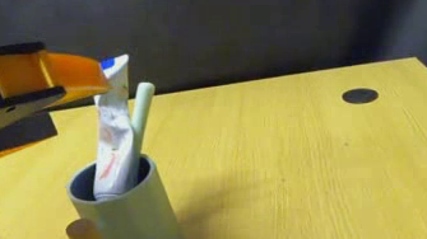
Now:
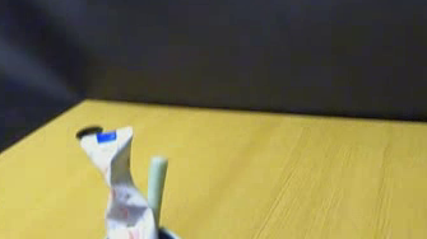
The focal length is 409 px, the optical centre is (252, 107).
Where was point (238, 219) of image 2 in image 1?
hidden
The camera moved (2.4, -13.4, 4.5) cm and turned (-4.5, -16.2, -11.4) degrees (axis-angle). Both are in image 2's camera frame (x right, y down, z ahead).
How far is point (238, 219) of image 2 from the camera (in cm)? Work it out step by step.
Match in image 1: hidden, so can't triangulate
Depth by eye: about 50.2 cm
